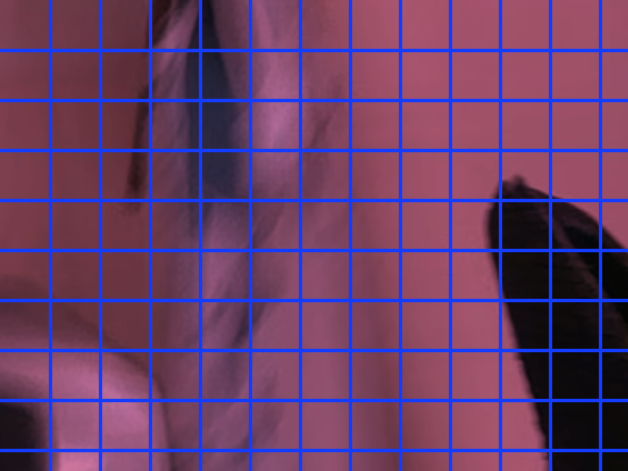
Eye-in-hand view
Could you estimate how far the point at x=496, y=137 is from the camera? 0.407 meters.
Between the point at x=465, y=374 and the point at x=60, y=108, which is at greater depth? The point at x=60, y=108.
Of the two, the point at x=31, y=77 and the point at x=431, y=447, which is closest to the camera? The point at x=431, y=447.
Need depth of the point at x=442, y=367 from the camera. 0.372 meters.
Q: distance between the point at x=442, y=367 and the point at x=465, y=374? 0.008 meters.
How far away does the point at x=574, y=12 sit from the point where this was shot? 0.434 meters.
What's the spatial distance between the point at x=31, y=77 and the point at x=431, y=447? 1.044 meters.
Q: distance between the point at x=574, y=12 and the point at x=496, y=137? 0.065 meters.
